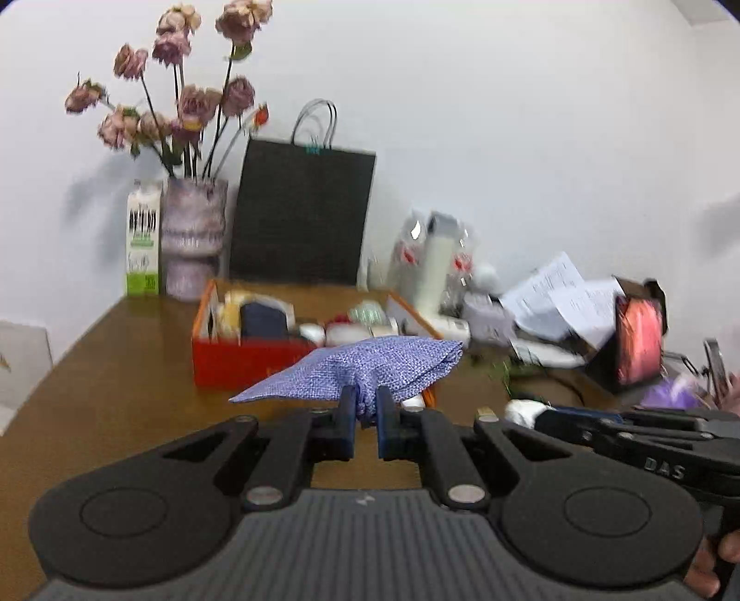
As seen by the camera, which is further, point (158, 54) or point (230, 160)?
point (230, 160)

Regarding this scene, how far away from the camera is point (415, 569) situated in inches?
1.60

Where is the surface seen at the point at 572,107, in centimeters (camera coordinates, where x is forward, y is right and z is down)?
(76.1, 60.9, -59.9)

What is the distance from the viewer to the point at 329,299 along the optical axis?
24.23 inches

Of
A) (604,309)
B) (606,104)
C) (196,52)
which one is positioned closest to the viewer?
(196,52)

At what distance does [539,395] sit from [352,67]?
29.70 inches

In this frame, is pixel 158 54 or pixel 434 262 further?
pixel 434 262

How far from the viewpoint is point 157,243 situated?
0.583 m

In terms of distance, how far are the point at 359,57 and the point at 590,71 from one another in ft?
2.491

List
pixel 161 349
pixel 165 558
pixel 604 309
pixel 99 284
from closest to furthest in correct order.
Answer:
pixel 165 558
pixel 161 349
pixel 99 284
pixel 604 309

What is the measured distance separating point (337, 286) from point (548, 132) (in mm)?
726

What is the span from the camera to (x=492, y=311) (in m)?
0.680

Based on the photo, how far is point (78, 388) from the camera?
30.5cm

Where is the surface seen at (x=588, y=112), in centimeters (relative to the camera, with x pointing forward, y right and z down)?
(77.3, 68.2, -61.0)

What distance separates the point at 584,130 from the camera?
792mm

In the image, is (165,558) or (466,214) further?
(466,214)

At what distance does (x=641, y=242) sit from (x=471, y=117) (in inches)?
33.43

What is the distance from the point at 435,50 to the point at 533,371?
74.8 centimetres

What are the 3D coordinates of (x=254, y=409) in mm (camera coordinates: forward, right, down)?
(365, -127, 113)

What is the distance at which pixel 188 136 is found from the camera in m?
0.450

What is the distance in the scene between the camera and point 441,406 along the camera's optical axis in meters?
0.437

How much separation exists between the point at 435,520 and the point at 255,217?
0.631 m

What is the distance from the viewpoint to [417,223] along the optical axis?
76.7cm
